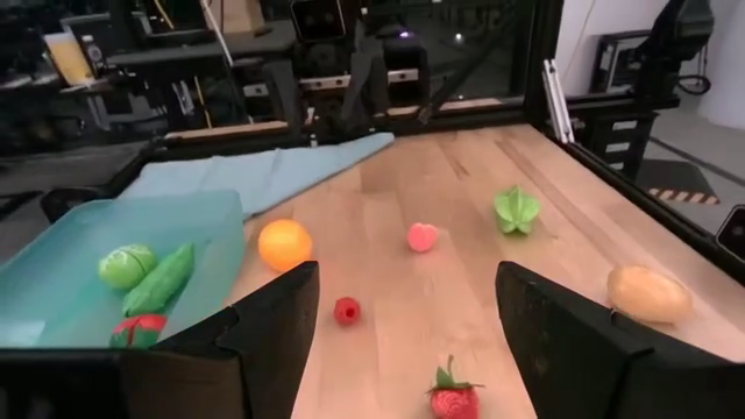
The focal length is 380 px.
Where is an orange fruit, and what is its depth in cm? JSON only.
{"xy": [285, 242], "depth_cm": 38.0}
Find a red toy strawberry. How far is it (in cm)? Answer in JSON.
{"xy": [454, 397], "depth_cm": 24.2}
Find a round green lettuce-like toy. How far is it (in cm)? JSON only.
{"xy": [125, 267], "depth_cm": 37.0}
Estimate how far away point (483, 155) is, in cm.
61.1
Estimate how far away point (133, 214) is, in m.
0.434
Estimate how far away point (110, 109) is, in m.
2.561
